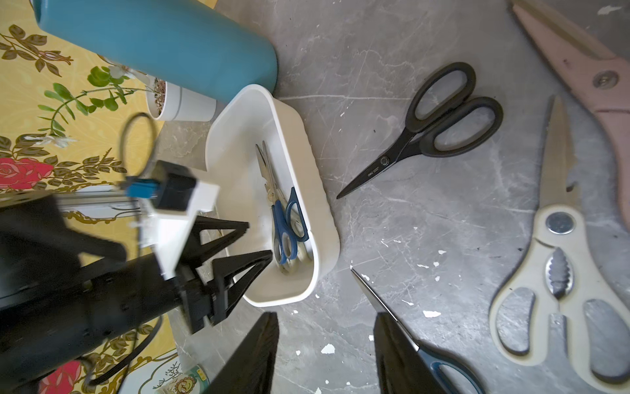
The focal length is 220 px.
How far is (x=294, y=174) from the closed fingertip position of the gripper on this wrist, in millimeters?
159

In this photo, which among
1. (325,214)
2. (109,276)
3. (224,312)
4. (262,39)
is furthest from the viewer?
(262,39)

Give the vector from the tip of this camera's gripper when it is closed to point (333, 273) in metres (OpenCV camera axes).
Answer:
(0.018, 0.043, 0.197)

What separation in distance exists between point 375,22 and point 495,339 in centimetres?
31.1

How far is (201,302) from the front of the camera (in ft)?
0.678

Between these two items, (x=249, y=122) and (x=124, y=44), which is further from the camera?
(x=249, y=122)

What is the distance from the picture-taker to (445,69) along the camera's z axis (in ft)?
0.653

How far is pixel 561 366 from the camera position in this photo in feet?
0.563

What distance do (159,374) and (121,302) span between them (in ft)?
2.072

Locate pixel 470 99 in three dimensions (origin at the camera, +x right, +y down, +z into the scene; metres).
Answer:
(0.133, -0.081, 0.195)

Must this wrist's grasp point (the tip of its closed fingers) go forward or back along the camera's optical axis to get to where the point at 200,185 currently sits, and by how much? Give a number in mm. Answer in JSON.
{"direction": "forward", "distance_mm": 103}

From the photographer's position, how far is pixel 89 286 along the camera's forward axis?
17.2 cm

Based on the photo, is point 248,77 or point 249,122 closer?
point 248,77

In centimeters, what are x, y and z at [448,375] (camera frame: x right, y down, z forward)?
(12.7, 16.4, 21.8)

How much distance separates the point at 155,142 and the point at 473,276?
2.394 ft

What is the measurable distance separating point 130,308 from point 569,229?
349mm

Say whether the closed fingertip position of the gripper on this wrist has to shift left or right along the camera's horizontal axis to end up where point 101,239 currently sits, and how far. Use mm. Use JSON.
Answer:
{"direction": "left", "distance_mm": 168}

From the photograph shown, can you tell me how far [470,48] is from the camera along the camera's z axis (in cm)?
19.4

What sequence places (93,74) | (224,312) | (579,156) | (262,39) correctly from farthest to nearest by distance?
(93,74)
(262,39)
(224,312)
(579,156)

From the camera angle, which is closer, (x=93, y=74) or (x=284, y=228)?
(x=284, y=228)

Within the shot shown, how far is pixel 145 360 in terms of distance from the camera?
1.973 ft

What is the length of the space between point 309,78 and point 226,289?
0.847ft

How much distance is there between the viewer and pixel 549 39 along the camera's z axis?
164 millimetres

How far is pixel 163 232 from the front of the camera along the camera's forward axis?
187mm

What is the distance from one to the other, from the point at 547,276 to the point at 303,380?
32.9 cm

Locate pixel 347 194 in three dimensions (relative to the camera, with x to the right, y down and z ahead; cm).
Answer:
(3.4, -0.4, 27.0)

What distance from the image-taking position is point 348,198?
27.2 centimetres
